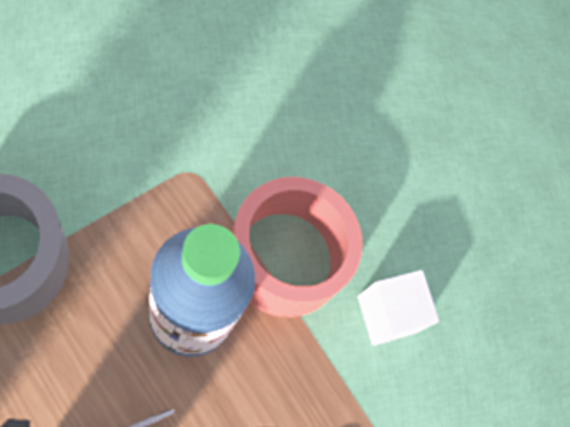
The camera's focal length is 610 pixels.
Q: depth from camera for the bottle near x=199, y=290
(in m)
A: 0.329 m
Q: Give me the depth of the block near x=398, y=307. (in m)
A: 0.453 m
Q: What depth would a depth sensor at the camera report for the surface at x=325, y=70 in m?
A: 0.575 m
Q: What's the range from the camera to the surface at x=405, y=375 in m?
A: 0.478 m
